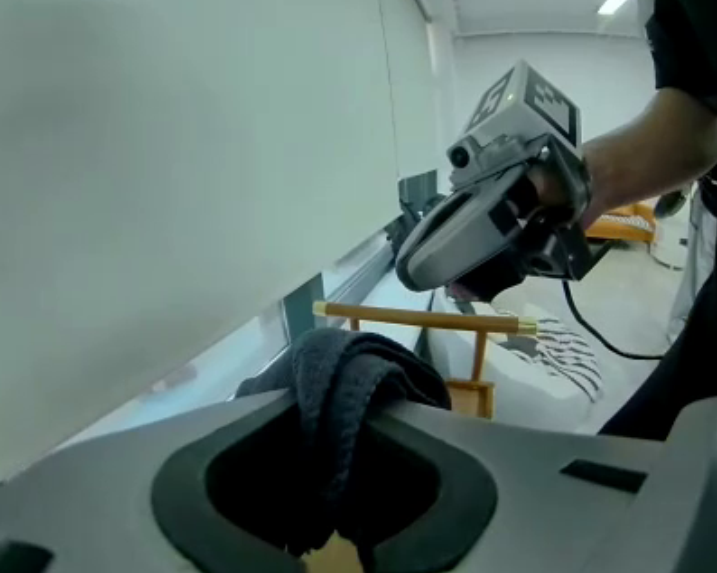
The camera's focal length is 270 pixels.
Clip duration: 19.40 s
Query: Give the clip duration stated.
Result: 19.40 s
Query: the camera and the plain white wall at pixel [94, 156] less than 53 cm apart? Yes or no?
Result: Yes.
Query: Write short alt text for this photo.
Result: Gripper holding a dark towel near a wooden rack
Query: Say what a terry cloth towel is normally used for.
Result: Drying things
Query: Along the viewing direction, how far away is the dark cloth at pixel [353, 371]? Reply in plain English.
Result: I'd estimate 9.4 cm.
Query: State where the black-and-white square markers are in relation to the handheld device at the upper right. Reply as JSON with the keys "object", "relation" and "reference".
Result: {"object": "black-and-white square markers", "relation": "on", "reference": "handheld device"}
